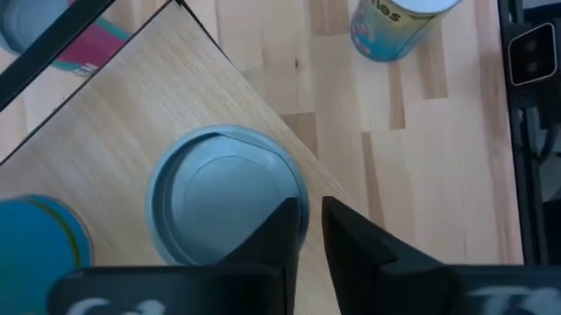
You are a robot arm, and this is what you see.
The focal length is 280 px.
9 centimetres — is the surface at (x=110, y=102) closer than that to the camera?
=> no
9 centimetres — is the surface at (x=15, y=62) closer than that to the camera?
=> no
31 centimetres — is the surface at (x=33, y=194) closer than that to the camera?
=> yes
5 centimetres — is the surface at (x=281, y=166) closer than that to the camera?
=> no
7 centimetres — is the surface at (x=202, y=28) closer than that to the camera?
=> no
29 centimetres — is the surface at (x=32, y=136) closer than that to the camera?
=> yes
